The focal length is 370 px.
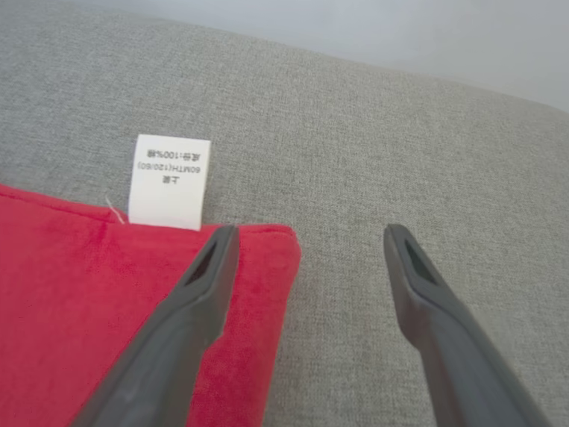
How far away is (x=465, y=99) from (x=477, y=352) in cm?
25.3

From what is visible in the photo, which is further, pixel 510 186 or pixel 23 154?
pixel 510 186

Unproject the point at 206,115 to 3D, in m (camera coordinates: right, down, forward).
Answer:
(-0.040, -0.051, 0.194)

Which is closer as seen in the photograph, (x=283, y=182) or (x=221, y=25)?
(x=283, y=182)

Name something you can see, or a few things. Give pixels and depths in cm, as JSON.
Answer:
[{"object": "pale wall", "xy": [442, 4], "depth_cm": 36.3}]

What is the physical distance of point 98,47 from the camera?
0.22 m

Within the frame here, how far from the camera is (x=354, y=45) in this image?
415 mm

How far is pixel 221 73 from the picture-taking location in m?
0.22

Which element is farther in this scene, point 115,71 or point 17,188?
point 115,71

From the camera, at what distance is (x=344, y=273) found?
15.0 centimetres

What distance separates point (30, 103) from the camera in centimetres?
17.9

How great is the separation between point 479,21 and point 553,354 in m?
0.37

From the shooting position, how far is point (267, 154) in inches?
7.23

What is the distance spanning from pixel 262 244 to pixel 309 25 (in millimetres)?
347

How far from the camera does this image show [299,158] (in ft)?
0.61

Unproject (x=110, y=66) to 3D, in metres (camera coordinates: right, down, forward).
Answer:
(-0.095, -0.081, 0.207)

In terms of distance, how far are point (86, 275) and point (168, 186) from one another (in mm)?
40

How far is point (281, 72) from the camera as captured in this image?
23.5 centimetres
